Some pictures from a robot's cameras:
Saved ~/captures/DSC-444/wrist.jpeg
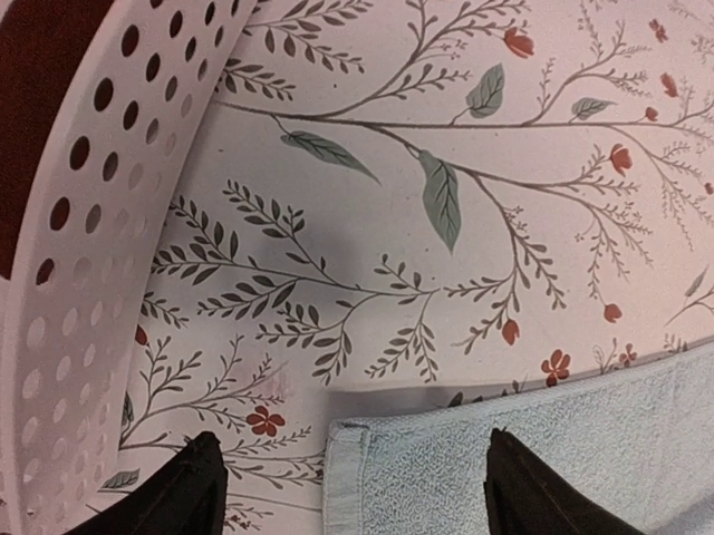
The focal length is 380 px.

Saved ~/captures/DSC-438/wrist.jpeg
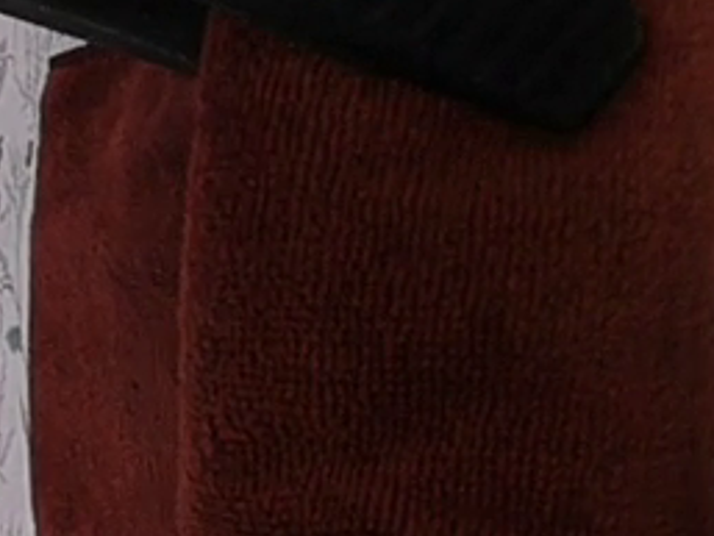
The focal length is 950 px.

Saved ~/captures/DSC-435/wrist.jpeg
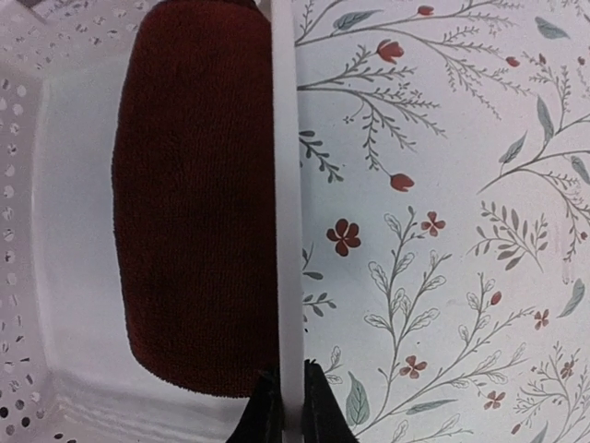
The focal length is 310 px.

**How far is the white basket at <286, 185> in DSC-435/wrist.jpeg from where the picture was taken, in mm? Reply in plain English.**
Estimated at 75 millimeters.

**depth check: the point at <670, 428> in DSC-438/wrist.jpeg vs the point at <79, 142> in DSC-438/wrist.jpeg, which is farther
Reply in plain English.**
The point at <79, 142> in DSC-438/wrist.jpeg is the more distant one.

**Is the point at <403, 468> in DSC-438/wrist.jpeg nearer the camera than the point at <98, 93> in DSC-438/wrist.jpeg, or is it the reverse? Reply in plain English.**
Going with the point at <403, 468> in DSC-438/wrist.jpeg.

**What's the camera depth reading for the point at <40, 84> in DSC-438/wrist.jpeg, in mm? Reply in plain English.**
Maybe 359 millimeters.

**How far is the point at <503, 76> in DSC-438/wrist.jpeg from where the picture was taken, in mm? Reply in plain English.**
The depth is 83 millimeters.

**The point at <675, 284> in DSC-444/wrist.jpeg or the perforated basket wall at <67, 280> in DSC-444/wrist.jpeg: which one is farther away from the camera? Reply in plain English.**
I think the point at <675, 284> in DSC-444/wrist.jpeg.

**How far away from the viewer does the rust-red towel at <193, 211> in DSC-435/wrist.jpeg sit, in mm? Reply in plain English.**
Its depth is about 102 millimeters.

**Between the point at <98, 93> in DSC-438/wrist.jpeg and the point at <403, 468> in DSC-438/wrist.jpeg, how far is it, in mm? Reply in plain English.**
Around 178 millimeters.

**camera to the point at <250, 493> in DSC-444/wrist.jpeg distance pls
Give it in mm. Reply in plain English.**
Roughly 143 millimeters.

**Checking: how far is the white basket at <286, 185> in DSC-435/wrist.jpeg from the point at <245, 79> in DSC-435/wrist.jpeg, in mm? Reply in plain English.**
approx 49 millimeters

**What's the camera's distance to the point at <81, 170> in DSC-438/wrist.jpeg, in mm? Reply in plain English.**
Estimated at 248 millimeters.

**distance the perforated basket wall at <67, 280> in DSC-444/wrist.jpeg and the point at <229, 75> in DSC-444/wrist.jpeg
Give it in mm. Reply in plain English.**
About 105 millimeters, straight-line.

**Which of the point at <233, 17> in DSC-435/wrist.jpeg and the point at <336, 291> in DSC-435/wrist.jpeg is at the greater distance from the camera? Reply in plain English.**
That's the point at <336, 291> in DSC-435/wrist.jpeg.

